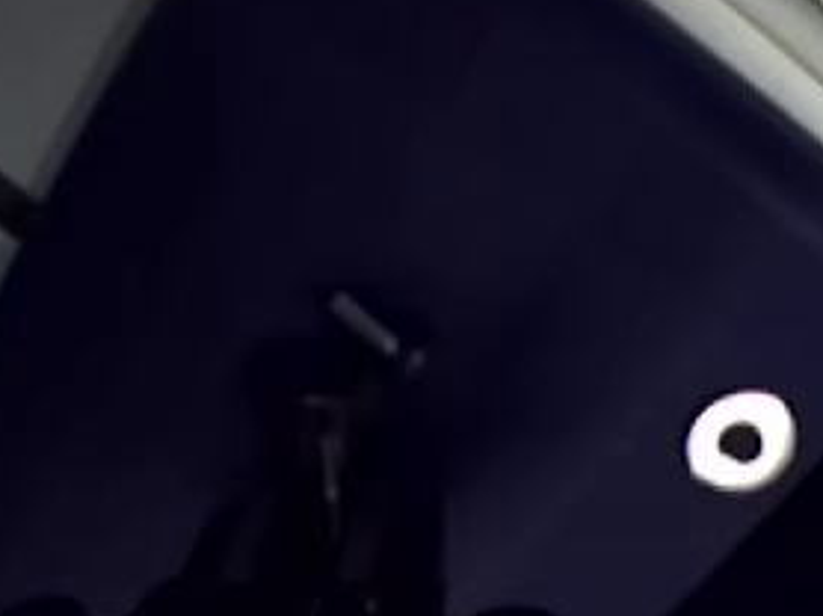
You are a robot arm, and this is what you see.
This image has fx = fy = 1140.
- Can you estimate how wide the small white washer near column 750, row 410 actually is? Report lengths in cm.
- 1.7 cm
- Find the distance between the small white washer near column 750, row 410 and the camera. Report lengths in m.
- 0.174 m
